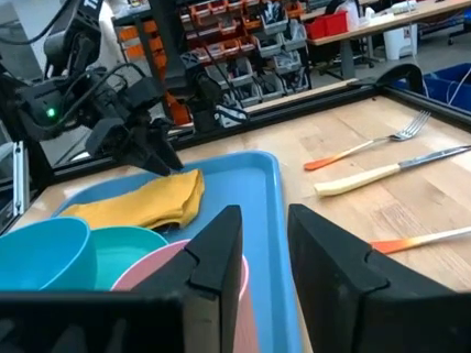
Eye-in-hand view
> If someone blew on the handle at (330, 188) from the side facing away from the middle of the photo, which way would it drift in the image, left or right?
Left.
> Is the handle at (330, 188) inside a full-height crop that spans from the image's left edge to the gripper?
No.
